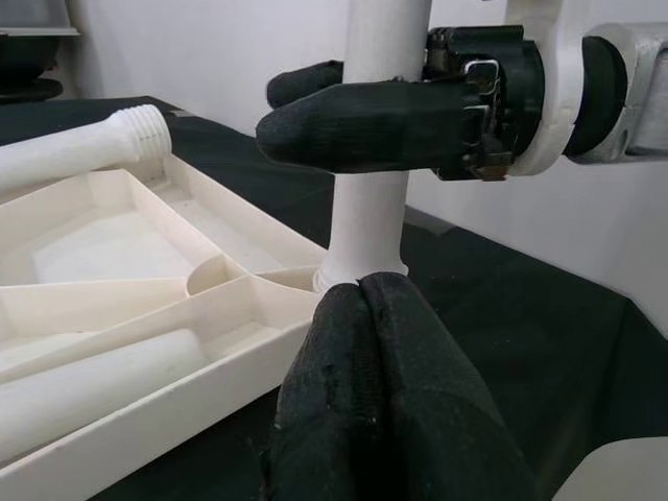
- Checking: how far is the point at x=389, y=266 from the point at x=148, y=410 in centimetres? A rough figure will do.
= 13
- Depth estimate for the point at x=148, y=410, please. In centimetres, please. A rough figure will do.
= 18
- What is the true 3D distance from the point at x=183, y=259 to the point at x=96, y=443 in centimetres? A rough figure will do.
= 17
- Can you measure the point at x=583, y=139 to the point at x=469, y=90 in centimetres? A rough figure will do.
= 6
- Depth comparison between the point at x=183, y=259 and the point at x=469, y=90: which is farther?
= point at x=183, y=259
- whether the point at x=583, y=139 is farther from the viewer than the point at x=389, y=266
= no
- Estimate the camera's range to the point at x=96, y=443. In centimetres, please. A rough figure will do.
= 16
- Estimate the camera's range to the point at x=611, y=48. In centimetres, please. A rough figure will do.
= 16
